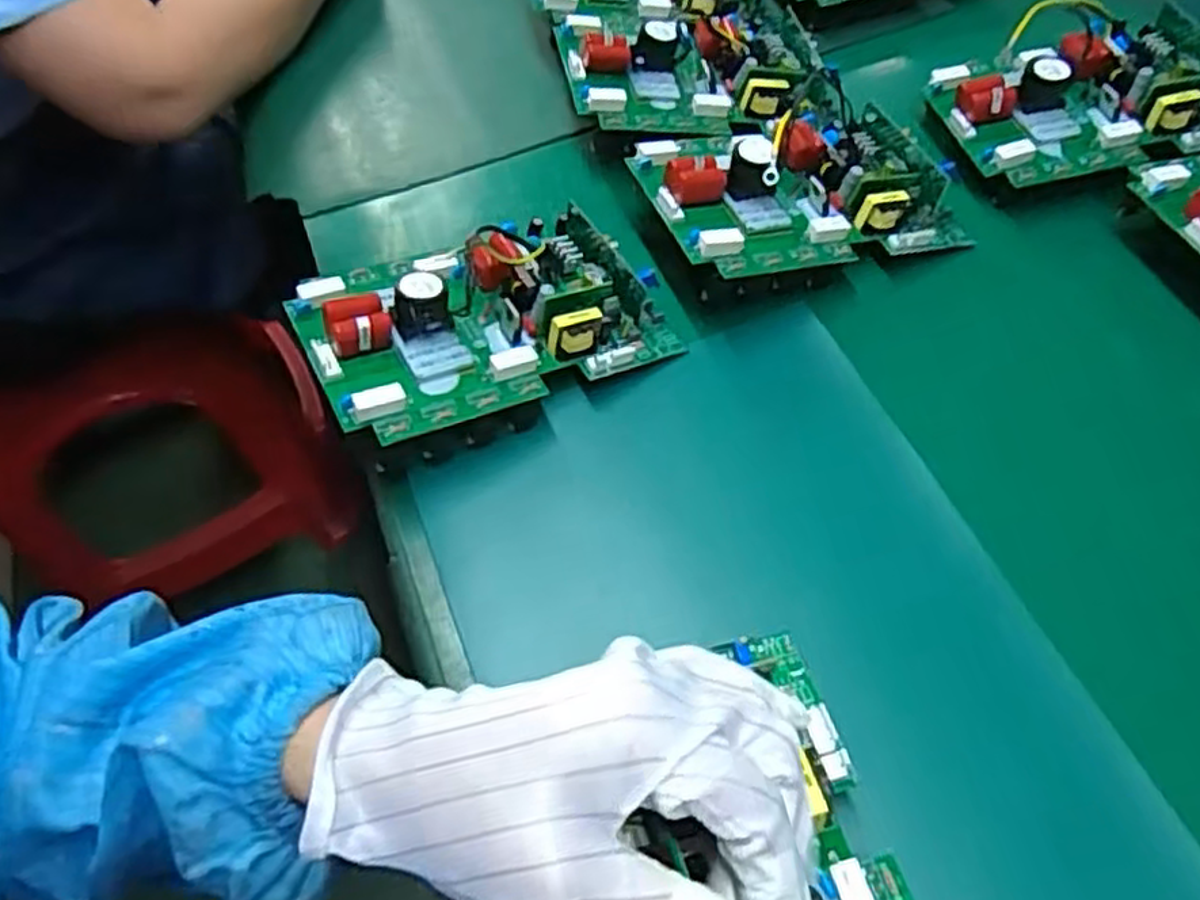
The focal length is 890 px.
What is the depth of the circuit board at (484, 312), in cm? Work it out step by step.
Opposite edges: (318, 382), (648, 280)
Physical size ≈ 17.2 cm
Size in the image = √((648 − 318)² + (382 − 280)²) = 345 px
Depth = focal length × physical size / size in the image = 890 × 17.2 / 345 = 44.4 cm
